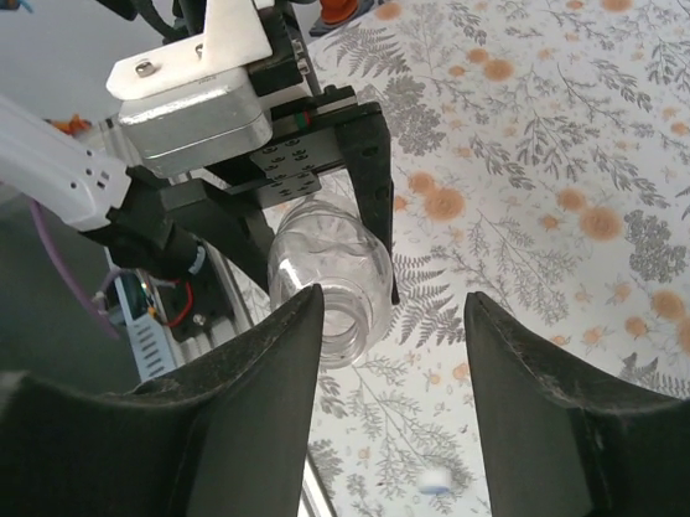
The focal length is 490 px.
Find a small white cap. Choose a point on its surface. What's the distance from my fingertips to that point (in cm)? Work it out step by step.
Where the fingertips would meet: at (393, 298), depth ≈ 14.9 cm
Small white cap: at (434, 482), depth ≈ 43.5 cm
Forward = object depth - fingertip depth = 43.5 - 14.9 = 28.6 cm
Right of the fingertips ≈ 3.3 cm
Down from the fingertips ≈ 20.2 cm
Straight-line distance = √(forward² + right² + down²) = √(28.6² + 3.3² + 20.2²) = 35.2 cm
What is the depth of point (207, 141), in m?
0.157
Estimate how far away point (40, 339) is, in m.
0.575
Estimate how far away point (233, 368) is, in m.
0.084
